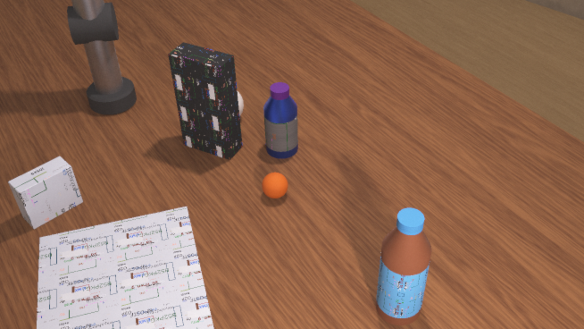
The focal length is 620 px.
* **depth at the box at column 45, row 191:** 35.2 inches
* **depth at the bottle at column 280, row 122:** 38.2 inches
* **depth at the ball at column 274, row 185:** 36.2 inches
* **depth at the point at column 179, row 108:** 39.3 inches
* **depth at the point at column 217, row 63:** 35.8 inches
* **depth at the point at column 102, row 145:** 41.6 inches
